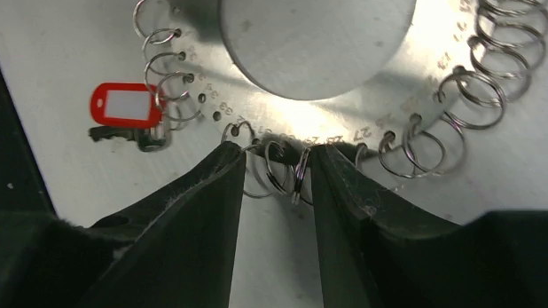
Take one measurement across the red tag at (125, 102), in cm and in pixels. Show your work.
Real span ~ 2.2 cm
Edges: (125, 127), (126, 83)
Apparent span = sqrt((126 - 125)**2 + (127 - 83)**2) = 44 px
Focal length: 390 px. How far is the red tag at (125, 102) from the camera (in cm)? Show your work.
Distance from the camera = focal length * real span / apparent span = 390 * 2.2 / 44 = 19.5 cm
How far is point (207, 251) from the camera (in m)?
0.088
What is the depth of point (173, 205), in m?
0.084
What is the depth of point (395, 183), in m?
0.147
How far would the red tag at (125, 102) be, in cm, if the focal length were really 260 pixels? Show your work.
Distance from the camera = focal length * real span / apparent span = 260 * 2.2 / 44 = 13.0 cm
